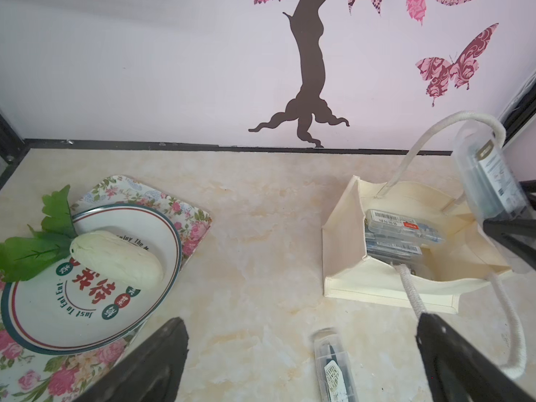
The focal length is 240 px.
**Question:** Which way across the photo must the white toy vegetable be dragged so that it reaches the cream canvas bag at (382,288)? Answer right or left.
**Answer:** Right.

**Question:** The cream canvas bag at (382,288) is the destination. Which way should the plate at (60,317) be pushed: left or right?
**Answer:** Right.

